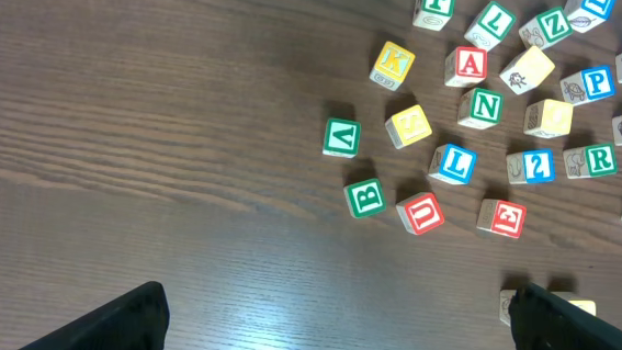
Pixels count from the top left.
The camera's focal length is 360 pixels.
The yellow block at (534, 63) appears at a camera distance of 34.0 cm.
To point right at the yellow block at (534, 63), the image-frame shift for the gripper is up.
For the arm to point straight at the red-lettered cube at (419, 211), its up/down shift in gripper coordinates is 9.8 cm down.
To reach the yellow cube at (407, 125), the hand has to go right.
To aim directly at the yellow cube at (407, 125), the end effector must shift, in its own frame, down.
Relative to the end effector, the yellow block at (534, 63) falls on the right.
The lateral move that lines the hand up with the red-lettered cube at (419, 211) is 7.6 cm to the right.
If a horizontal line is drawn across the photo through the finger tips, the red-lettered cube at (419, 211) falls above it.
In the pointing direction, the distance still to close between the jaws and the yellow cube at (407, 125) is 24.5 cm.
